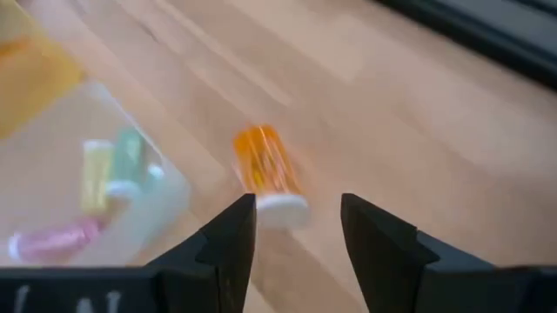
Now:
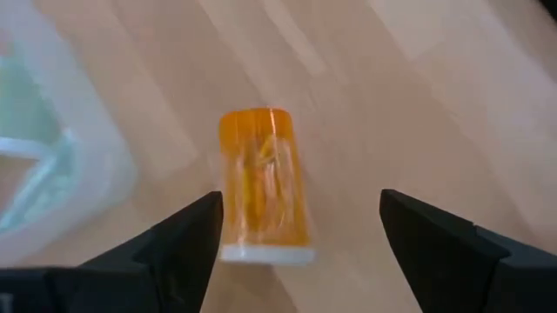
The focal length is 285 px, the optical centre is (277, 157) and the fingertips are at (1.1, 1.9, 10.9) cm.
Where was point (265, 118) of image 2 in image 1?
[257, 131]
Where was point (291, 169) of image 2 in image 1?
[279, 155]
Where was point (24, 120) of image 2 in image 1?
[125, 170]
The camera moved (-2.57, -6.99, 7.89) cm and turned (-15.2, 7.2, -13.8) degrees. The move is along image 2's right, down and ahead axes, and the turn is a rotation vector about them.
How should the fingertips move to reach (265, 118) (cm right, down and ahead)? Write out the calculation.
Match in image 1: (257, 131)
Lens distortion: small
Corrected for the turn = (257, 131) rotated by (15.2, -7.2, 13.8) degrees = (235, 41)
Disparity in y = 41 - 118 = -77 px
Pixels from centre = 41 - 157 = -116 px
Depth = (focal length × move down - pixels from centre × move ahead) / disparity = (285 × (-6.99) - (-116) × 7.89) / (-77) = (-1992.15 - (-915.24)) / (-77) = -1076.91 / (-77) = 14.0 cm
Right of the camera = (x - centre x) × depth / focal length = (265 - 277) × 14.0 / 285 = -0.6 cm
Down from the camera = (y - centre y) × depth / focal length = (118 - 157) × 14.0 / 285 = -1.9 cm
Offset = (right, down, depth) - fingertips = (-0.6, -1.9, 14.0) - (1.1, 1.9, 10.9) = (-1.7, -3.8, 3.1) cm
If I closed now, would that point be between the fingertips? no
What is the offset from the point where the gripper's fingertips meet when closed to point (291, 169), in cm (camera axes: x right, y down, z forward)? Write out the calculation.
Match in image 1: (279, 155)
Lens distortion: small
Corrected for the turn = (279, 155) rotated by (15.2, -7.2, 13.8) degrees = (252, 74)
Disparity in y = 74 - 169 = -95 px
Pixels from centre = 74 - 157 = -83 px
Depth = (focal length × move down - pixels from centre × move ahead) / disparity = (285 × (-6.99) - (-83) × 7.89) / (-95) = (-1992.15 - (-654.87)) / (-95) = -1337.28 / (-95) = 14.1 cm
Right of the camera = (x - centre x) × depth / focal length = (291 - 277) × 14.1 / 285 = 0.7 cm
Down from the camera = (y - centre y) × depth / focal length = (169 - 157) × 14.1 / 285 = 0.6 cm
Offset = (right, down, depth) - fingertips = (0.7, 0.6, 14.1) - (1.1, 1.9, 10.9) = (-0.4, -1.3, 3.2) cm
If I closed now, would that point be between the fingertips? no
